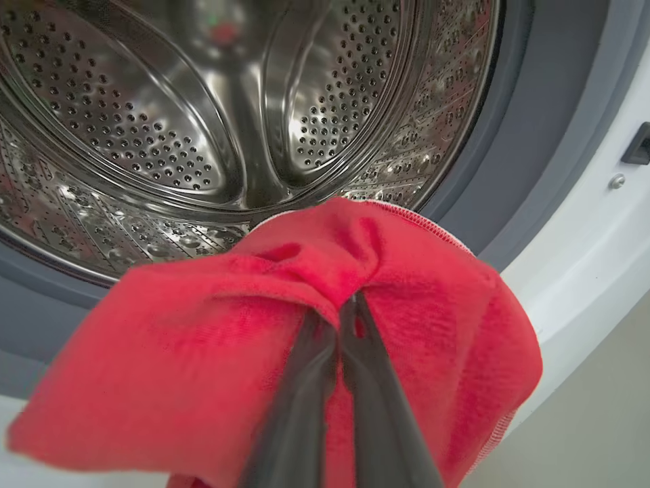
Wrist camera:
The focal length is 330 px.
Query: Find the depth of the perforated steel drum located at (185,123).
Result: 41.3 cm
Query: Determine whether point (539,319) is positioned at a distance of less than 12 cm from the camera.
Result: nope
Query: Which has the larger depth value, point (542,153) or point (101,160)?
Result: point (101,160)
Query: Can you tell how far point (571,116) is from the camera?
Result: 13.3 cm
